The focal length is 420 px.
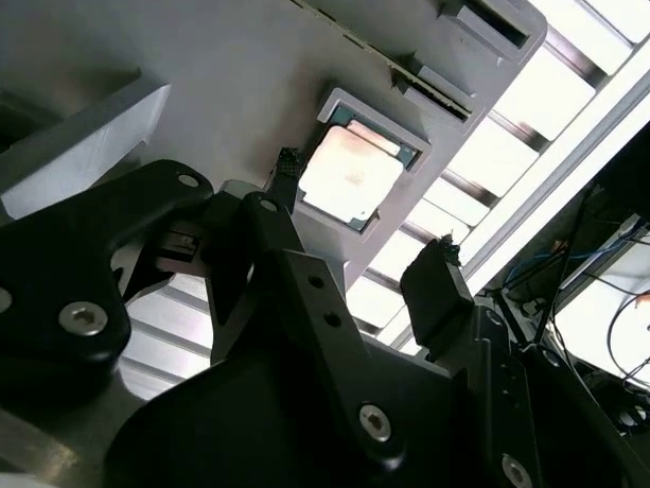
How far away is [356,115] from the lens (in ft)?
0.658

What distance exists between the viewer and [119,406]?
0.205ft

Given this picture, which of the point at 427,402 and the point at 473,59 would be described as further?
the point at 473,59

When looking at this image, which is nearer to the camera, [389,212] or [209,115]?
[209,115]

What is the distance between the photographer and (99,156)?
0.157 meters

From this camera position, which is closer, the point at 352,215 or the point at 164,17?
the point at 164,17

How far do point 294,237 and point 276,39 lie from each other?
128 mm

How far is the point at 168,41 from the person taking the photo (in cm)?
19.2

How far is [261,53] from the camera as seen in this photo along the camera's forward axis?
0.195m

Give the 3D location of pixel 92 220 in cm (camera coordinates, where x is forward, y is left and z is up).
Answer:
(8.1, 4.4, 0.5)

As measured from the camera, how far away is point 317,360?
2.73 inches

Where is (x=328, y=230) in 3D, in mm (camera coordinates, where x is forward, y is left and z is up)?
(246, -2, 8)

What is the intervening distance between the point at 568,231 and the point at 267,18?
129.6 centimetres

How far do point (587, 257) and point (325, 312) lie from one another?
114.0 centimetres

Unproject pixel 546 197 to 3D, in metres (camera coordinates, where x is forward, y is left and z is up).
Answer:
(0.245, -0.130, 0.027)

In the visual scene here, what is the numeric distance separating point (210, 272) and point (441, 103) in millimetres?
133

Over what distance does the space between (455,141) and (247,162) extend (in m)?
0.109

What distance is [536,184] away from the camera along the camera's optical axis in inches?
9.44

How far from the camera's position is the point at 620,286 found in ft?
3.908

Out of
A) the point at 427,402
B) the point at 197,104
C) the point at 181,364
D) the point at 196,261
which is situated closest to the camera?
the point at 427,402

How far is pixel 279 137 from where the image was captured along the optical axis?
0.216m

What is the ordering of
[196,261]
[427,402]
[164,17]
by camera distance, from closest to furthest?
[427,402]
[196,261]
[164,17]

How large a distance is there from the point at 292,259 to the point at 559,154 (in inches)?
7.99
